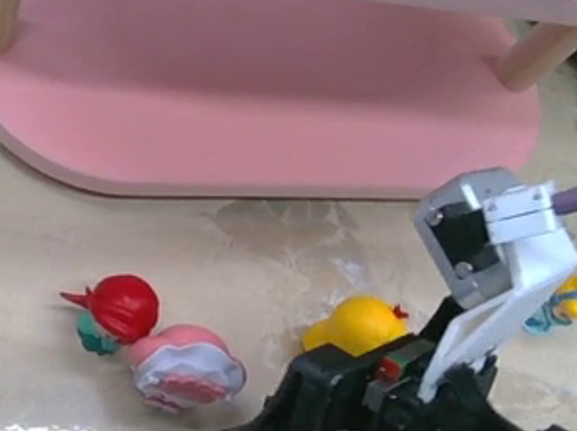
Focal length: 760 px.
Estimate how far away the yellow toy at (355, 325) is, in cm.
41.3
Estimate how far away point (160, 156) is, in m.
0.414
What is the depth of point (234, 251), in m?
0.443
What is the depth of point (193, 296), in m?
0.425
